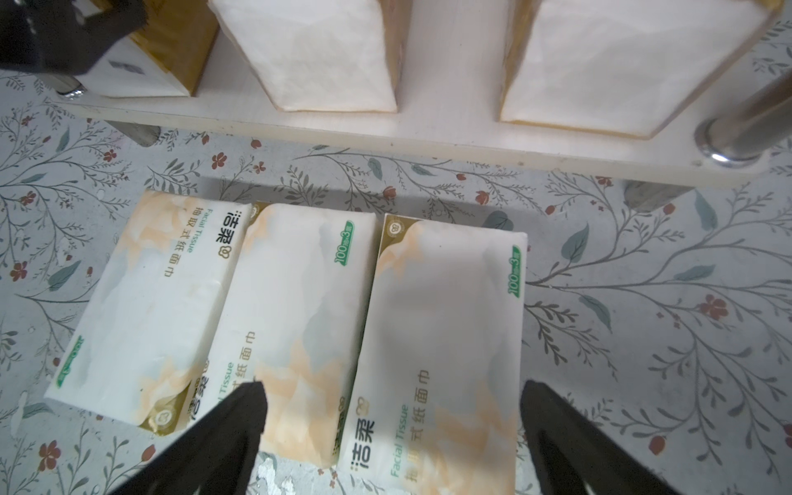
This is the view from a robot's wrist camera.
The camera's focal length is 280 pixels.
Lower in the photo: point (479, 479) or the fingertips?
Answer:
In the photo, point (479, 479) appears lower than the fingertips.
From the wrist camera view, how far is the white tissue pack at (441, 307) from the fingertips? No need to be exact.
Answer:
The distance from the fingertips to the white tissue pack at (441, 307) is 65mm.
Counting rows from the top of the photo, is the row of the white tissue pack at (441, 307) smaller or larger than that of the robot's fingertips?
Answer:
The row number is smaller for the white tissue pack at (441, 307).
